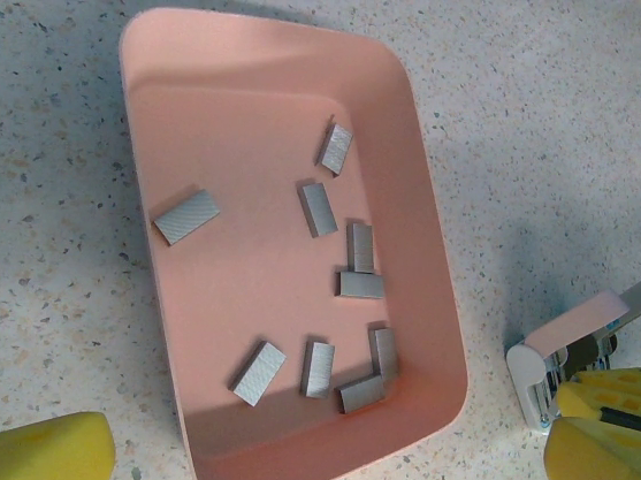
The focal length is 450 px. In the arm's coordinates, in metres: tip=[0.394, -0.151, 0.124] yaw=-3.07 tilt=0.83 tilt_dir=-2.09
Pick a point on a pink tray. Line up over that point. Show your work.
Pink tray: pixel (235, 94)
Where the gripper would land: (191, 398)
Gap right in the picture ≈ 0.010 m
Gap up in the picture ≈ 0.140 m
Picture right, in the arm's axes = (cos(yaw), sin(yaw)) = (cos(-3.07), sin(-3.07)) = (-0.997, -0.072)
Picture up, in the arm's axes = (-sin(yaw), cos(yaw)) = (0.072, -0.997)
Move = gap right × picture right + gap up × picture up = 0.010 × (-0.997, -0.072) + 0.140 × (0.072, -0.997) = (0.000, -0.140) m
Target = tip + move = (0.394, -0.151) + (0.000, -0.140) = (0.394, -0.291) m
Length of the move = √(0.000² + (-0.140)²) = 0.140 m
Lined up already (within 0.02 m)? 0.140 ≥ 0.02, so no
